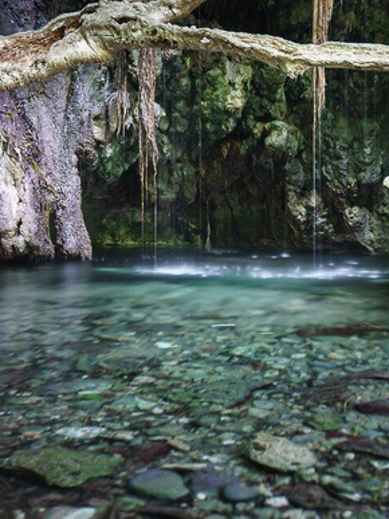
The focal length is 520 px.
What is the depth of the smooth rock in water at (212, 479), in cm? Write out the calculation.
Endpoints: (189, 481), (235, 481)
Actual size ≈ 18.9 cm
Size in the image = 235 - 189 = 46 px
Distance = focal length × actual size / size in the image = 520 × 18.9 / 46 = 213.7 cm
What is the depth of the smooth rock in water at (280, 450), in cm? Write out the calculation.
Endpoints: (246, 445), (316, 463)
Actual size ≈ 32.0 cm
Size in the image = √((316 - 246)² + (463 - 445)²) = 72 px
Distance = focal length × actual size / size in the image = 520 × 32.0 / 72 = 231.1 cm
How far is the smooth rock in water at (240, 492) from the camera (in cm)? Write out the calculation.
Endpoints: (221, 492), (259, 492)
Actual size ≈ 15.2 cm
Size in the image = 259 - 221 = 38 px
Distance = focal length × actual size / size in the image = 520 × 15.2 / 38 = 208.0 cm
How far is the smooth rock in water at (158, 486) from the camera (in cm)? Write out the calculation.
Endpoints: (127, 482), (189, 492)
Actual size ≈ 25.0 cm
Size in the image = √((189 - 127)² + (492 - 482)²) = 63 px
Distance = focal length × actual size / size in the image = 520 × 25.0 / 63 = 206.3 cm
